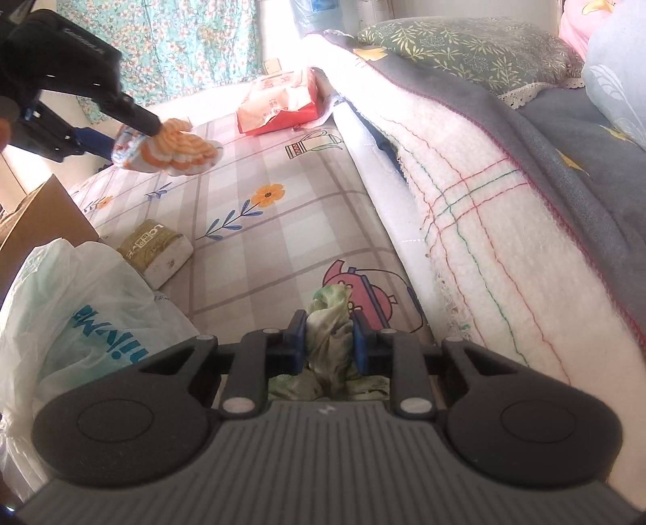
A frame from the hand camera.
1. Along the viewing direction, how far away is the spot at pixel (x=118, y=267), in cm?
19.4 centimetres
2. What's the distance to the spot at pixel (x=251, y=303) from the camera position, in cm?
21.4 centimetres
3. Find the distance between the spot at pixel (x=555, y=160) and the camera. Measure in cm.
15.7 centimetres
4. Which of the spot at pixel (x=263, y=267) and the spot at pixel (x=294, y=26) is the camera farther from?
the spot at pixel (x=294, y=26)
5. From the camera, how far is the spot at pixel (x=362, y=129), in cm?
30.4 centimetres
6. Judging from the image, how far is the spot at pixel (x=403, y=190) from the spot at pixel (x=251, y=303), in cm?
14.6 centimetres
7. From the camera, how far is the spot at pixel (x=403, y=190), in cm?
23.5 centimetres
